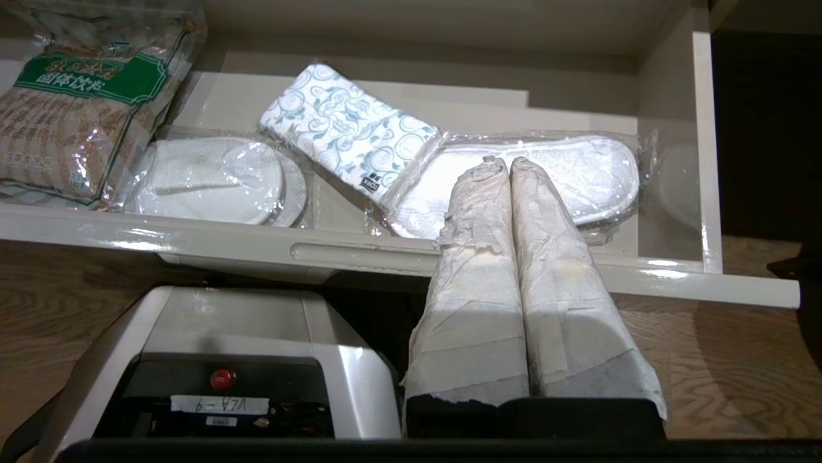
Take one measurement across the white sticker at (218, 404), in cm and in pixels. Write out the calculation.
Actual span ~ 12.7 cm
Opposite edges: (170, 403), (268, 406)
Span in pixels = sqrt((268 - 170)**2 + (406 - 403)**2) = 98 px
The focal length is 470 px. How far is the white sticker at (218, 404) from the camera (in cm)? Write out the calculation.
Depth = focal length * actual span / span in pixels = 470 * 12.7 / 98 = 60.9 cm
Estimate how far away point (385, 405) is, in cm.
60.9
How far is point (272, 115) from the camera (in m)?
0.52
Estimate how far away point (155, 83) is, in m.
0.52
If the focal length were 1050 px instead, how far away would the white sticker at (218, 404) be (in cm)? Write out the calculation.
Depth = focal length * actual span / span in pixels = 1050 * 12.7 / 98 = 136.1 cm
